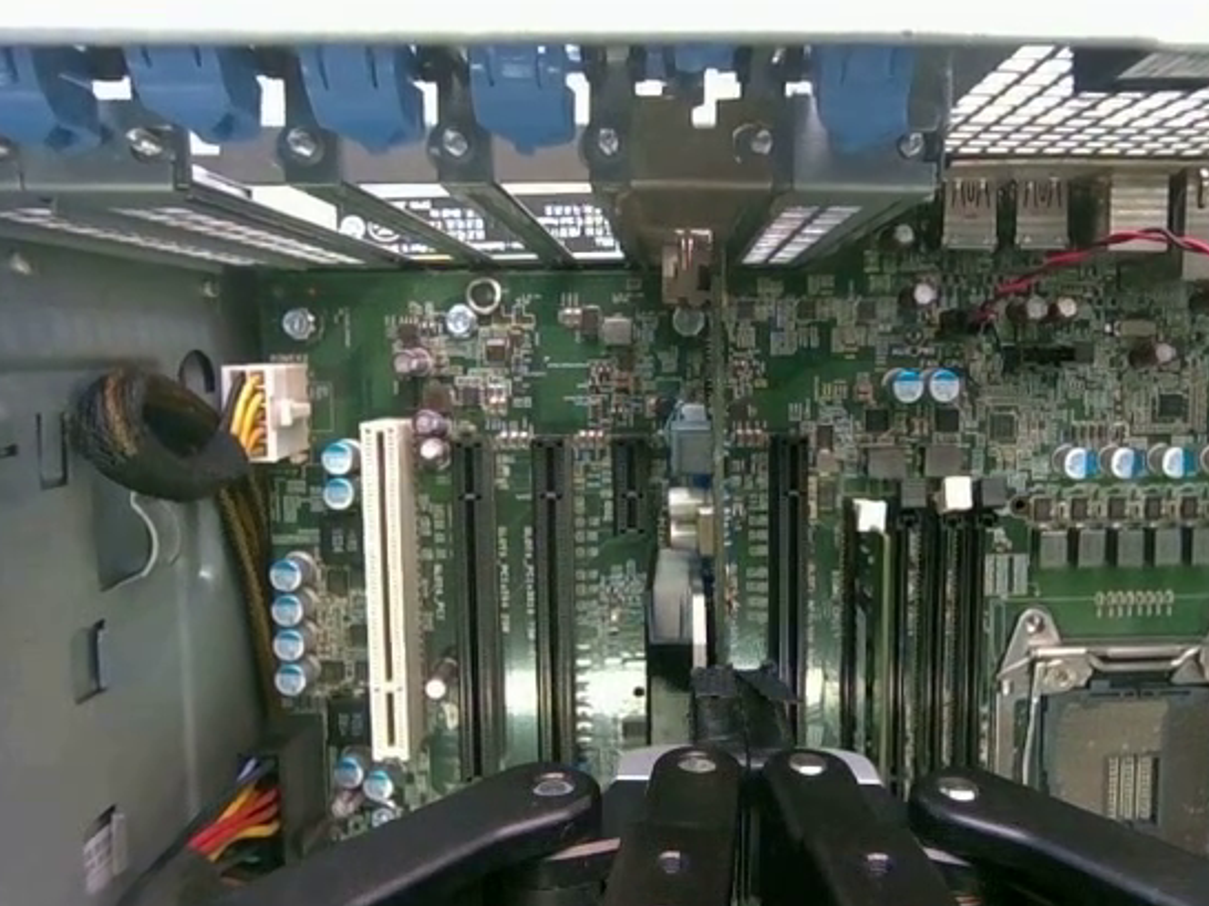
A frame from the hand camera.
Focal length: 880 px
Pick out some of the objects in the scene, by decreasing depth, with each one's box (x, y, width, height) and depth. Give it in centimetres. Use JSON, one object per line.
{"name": "blue silver capacitor", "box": [1147, 443, 44, 38], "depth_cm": 23.2}
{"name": "blue silver capacitor", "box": [1098, 445, 45, 36], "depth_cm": 23.2}
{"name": "blue silver capacitor", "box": [1052, 445, 44, 36], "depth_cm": 23.2}
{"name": "black memory slot", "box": [531, 439, 47, 323], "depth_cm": 23.0}
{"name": "black memory slot", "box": [452, 441, 53, 339], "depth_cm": 22.9}
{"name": "black memory slot", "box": [768, 436, 40, 297], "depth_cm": 22.9}
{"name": "black memory slot", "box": [611, 436, 40, 100], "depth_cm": 22.8}
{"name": "blue silver capacitor", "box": [928, 368, 33, 35], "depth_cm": 22.7}
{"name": "blue silver capacitor", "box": [268, 552, 51, 42], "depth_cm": 22.3}
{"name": "blue silver capacitor", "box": [321, 476, 35, 36], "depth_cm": 22.2}
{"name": "white expansion slot", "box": [361, 419, 62, 343], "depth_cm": 21.8}
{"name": "white power connector", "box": [221, 361, 89, 102], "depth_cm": 20.8}
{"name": "black cable bundle", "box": [71, 368, 179, 133], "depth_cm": 16.6}
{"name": "blue plastic clip", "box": [813, 44, 101, 111], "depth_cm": 10.5}
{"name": "blue plastic clip", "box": [467, 44, 109, 111], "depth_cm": 10.4}
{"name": "blue plastic clip", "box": [299, 44, 126, 109], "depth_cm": 10.4}
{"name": "blue plastic clip", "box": [124, 47, 137, 97], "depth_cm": 10.3}

